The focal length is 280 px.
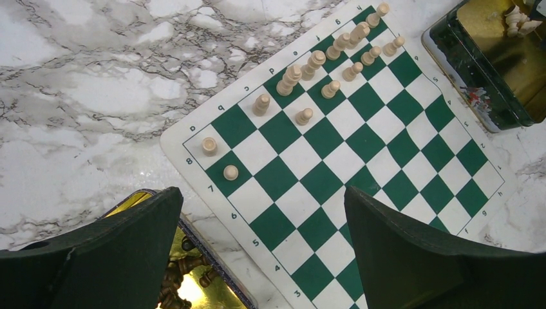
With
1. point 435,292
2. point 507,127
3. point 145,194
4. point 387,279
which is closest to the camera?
point 435,292

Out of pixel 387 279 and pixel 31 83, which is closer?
pixel 387 279

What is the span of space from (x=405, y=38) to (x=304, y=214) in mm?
266

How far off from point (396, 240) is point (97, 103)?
307mm

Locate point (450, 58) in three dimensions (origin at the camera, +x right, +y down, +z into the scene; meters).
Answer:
(0.225, -0.128, 0.356)

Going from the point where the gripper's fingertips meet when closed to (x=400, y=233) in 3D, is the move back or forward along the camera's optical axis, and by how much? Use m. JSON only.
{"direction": "back", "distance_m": 0.064}

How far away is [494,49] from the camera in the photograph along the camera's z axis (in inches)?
15.35

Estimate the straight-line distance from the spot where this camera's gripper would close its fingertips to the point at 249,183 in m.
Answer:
0.156

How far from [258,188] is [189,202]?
0.242 ft

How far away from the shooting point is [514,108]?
12.99 inches

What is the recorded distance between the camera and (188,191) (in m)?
0.292

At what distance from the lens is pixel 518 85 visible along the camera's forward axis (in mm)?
391

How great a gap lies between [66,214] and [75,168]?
4.5cm

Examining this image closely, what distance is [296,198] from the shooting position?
1.021ft

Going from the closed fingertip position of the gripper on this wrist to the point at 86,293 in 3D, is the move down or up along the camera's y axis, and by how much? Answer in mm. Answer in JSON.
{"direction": "down", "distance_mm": 17}

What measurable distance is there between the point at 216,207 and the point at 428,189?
25.9 cm

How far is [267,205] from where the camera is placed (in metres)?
0.304

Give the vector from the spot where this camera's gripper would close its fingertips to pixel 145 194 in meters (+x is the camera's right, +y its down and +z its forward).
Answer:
(-0.103, 0.012, 0.086)

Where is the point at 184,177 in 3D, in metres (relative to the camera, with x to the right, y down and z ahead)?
(-0.096, 0.021, 0.292)

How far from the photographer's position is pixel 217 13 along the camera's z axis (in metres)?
0.320

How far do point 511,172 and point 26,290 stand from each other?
0.489 meters

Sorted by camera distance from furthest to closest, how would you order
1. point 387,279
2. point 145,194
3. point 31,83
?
point 31,83 > point 145,194 > point 387,279

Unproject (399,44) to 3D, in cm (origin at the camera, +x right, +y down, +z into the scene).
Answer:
(14.9, -13.7, 33.3)

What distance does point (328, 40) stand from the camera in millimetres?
341

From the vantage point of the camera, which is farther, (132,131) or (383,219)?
(132,131)

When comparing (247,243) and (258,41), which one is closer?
(247,243)

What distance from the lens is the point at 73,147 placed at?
0.275 m
